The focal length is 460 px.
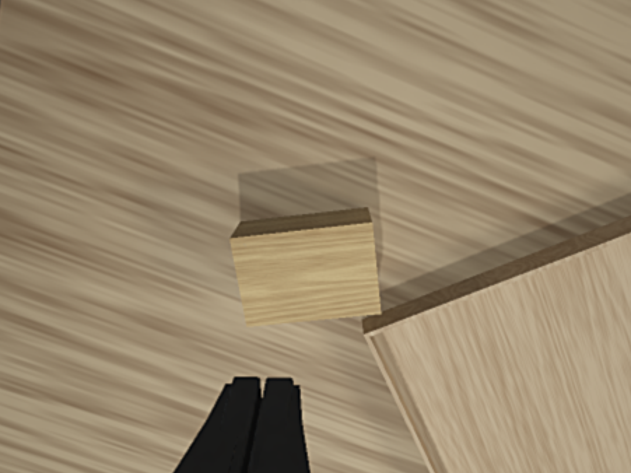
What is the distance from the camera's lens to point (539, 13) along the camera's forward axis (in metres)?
0.186

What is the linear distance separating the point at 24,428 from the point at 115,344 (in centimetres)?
8.1

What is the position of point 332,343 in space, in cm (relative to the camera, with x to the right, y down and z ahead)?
(0.9, 5.5, 24.0)

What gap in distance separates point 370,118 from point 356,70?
0.021 meters

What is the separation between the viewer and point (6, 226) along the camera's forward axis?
0.224 metres

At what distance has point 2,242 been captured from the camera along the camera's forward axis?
227 millimetres

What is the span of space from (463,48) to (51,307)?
233mm

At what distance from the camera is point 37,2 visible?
0.628 feet

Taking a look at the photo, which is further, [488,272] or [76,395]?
[76,395]

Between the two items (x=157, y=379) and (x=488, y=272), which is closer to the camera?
(x=488, y=272)

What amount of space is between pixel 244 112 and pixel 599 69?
152 millimetres

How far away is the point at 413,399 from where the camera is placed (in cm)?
24.6

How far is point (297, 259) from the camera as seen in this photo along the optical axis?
19.9 centimetres

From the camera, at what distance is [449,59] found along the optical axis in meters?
0.193

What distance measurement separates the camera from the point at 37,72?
0.658 feet

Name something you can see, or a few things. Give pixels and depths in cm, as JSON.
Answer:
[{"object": "tray", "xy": [546, 367], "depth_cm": 23.7}, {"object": "block", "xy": [307, 267], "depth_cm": 20.0}]

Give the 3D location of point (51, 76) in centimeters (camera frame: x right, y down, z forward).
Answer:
(-11.5, -7.0, 20.1)
